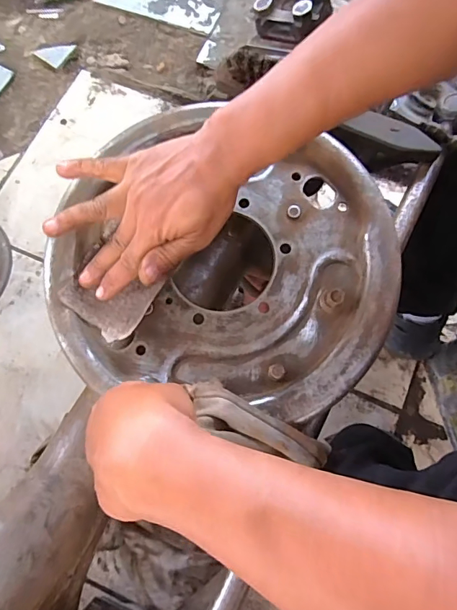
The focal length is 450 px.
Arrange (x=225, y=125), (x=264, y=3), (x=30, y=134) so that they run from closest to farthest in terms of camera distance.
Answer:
(x=225, y=125) < (x=264, y=3) < (x=30, y=134)

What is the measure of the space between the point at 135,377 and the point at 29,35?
36.09 inches

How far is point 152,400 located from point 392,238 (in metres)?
0.257

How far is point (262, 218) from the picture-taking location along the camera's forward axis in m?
0.407

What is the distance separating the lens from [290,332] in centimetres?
38.5

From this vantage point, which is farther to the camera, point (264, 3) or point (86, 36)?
point (86, 36)

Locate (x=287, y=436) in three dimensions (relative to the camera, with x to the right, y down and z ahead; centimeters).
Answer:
(4.5, 10.1, 34.6)

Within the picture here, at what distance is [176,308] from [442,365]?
471 millimetres

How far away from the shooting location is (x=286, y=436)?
345mm

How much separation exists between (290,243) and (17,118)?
736mm

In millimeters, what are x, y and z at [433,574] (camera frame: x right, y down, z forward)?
(86, 113, 189)

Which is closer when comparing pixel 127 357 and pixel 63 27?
pixel 127 357

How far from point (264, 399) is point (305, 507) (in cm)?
15.3

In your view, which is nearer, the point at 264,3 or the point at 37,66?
the point at 264,3

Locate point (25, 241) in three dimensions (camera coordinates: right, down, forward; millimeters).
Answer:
(-358, -111, 793)

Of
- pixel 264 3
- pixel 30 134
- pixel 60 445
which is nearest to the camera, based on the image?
pixel 60 445

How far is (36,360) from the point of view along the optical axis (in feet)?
2.405

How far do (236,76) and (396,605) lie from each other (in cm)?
45.1

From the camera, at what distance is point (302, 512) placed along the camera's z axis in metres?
0.209

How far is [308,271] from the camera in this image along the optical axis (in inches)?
15.52

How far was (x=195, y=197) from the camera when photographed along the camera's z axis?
350mm

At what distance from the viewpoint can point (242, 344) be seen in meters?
0.382

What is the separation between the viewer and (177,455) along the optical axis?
0.224m
